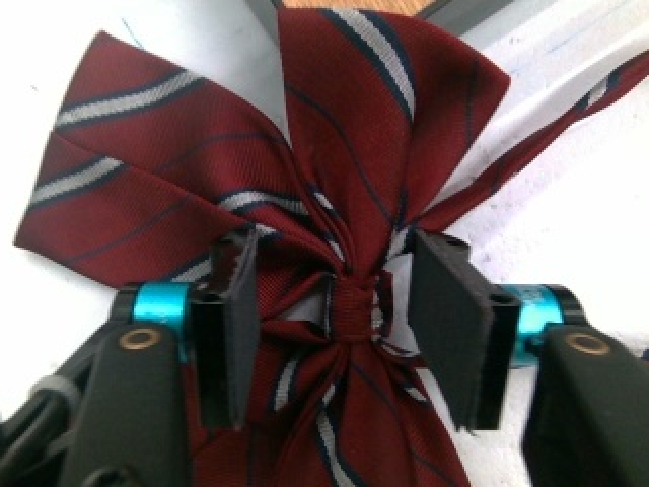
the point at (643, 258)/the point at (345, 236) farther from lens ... The point at (643, 258)
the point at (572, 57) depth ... 121 millimetres
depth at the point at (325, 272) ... 90 millimetres
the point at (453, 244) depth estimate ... 93 millimetres
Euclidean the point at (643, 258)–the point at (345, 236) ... 84 millimetres
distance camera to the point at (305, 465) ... 98 millimetres
